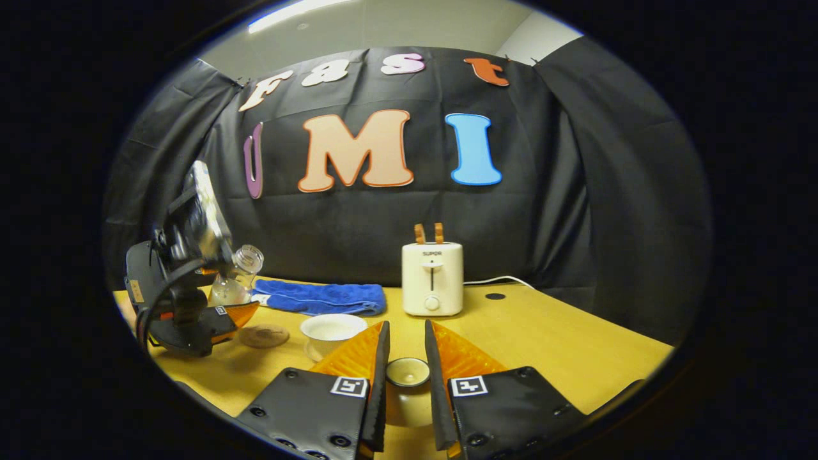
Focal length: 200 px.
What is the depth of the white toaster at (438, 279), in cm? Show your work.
Real span ≈ 12.7 cm
Endpoints: (402, 279), (463, 279)
Span in pixels = 463 - 402 = 61 px
Distance from the camera = focal length · real span / span in pixels = 200 · 12.7 / 61 = 41.6 cm
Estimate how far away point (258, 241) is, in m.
0.649
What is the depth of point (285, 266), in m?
0.672
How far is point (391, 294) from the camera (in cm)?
59.0
